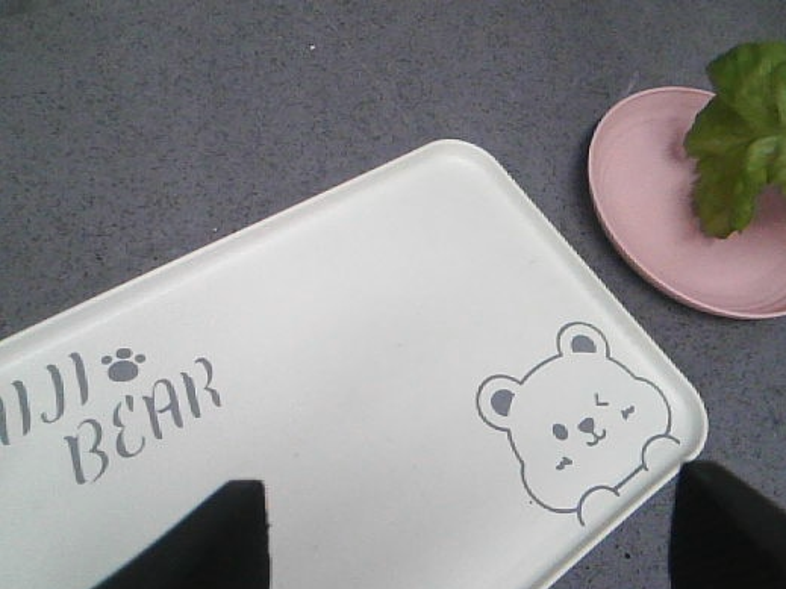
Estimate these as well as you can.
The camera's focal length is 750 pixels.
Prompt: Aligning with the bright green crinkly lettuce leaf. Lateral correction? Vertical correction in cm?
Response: 18.8 cm to the right, then 1.6 cm up

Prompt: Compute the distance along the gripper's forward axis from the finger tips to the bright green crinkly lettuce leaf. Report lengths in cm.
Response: 36.9 cm

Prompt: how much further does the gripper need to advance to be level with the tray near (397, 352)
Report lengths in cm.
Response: 30.6 cm

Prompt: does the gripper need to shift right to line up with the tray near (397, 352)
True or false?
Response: false

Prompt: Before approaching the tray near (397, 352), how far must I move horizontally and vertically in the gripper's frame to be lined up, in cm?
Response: 3.5 cm to the left, then 10.1 cm down

